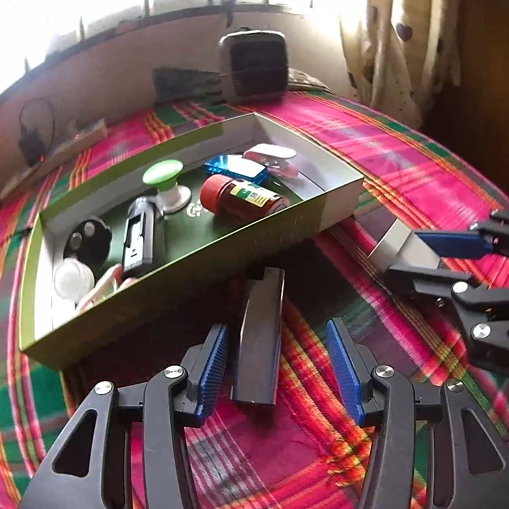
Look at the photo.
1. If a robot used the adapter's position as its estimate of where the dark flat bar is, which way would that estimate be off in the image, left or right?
right
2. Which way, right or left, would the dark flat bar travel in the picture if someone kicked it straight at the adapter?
right
